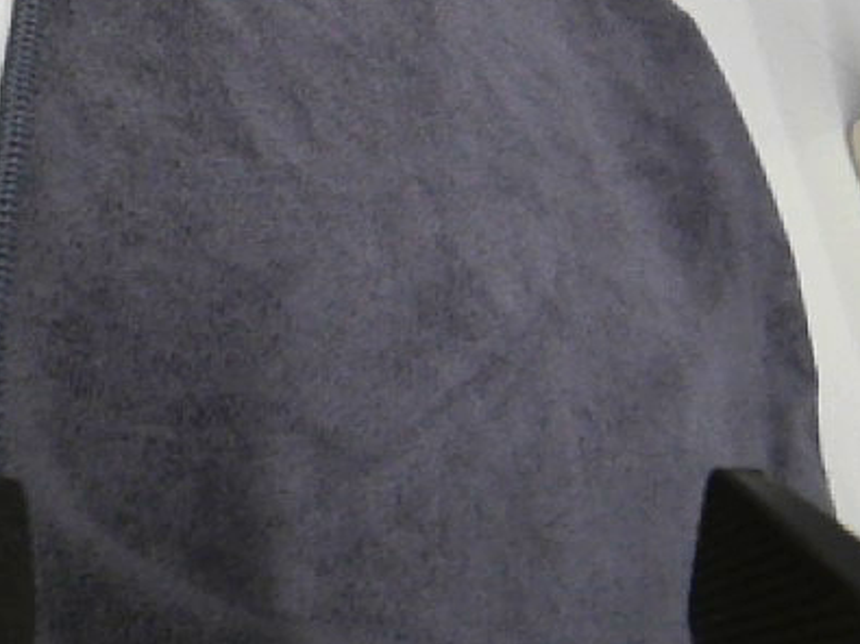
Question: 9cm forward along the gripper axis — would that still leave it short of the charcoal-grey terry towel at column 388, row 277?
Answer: yes

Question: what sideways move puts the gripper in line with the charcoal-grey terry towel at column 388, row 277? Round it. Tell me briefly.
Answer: Close to 1cm right.

